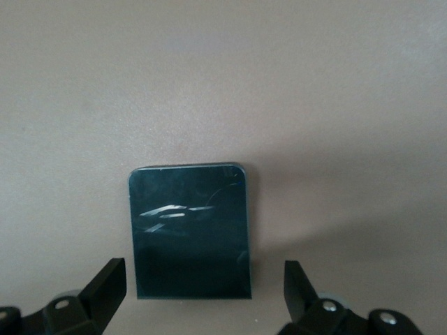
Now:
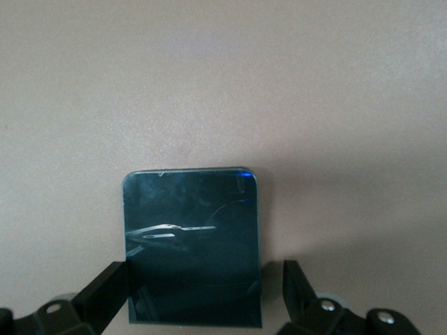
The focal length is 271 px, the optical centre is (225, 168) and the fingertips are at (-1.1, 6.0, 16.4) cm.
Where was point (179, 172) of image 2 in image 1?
[178, 167]
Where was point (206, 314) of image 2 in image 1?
[203, 288]
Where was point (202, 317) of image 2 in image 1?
[200, 291]
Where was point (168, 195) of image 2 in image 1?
[169, 188]
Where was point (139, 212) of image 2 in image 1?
[143, 203]
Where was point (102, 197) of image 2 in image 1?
[110, 190]
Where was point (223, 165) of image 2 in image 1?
[216, 161]
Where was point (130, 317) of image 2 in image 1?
[139, 294]
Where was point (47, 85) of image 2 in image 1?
[59, 91]
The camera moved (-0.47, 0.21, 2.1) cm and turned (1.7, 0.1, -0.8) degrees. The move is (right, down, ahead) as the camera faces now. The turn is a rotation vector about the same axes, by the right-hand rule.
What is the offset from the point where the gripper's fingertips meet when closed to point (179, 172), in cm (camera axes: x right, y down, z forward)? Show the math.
Same point in image 1: (178, 167)
Lens distortion: small
Corrected for the turn = (178, 167) rotated by (-1.7, -0.1, 0.8) degrees = (177, 174)
Parallax in x = 177 − 179 = -2 px, too small to triangulate
Estimated depth ≈ 14.4 cm
Right of the camera = (x − centre x) × depth / focal length = (179 − 225) × 14.4 / 271 = -2.4 cm
Down from the camera = (y − centre y) × depth / focal length = (172 − 168) × 14.4 / 271 = 0.2 cm
Offset = (right, down, depth) − fingertips = (-2.4, 0.2, 14.4) − (-1.1, 6.0, 16.4) = (-1.3, -5.8, -2.0) cm
Is that point where the fingertips would close? no
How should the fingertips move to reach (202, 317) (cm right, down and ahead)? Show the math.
Same point in image 1: (200, 291)
Lens distortion: small, but the shift is too small to rely on once the turn is undone
Estimated depth ≈ 14.4 cm
Right of the camera = (x − centre x) × depth / focal length = (202 − 225) × 14.4 / 271 = -1.2 cm
Down from the camera = (y − centre y) × depth / focal length = (317 − 168) × 14.4 / 271 = 7.9 cm
Offset = (right, down, depth) − fingertips = (-1.2, 7.9, 14.4) − (-1.1, 6.0, 16.4) = (-0.1, 1.9, -2.0) cm
Is that point where the fingertips would close? maybe
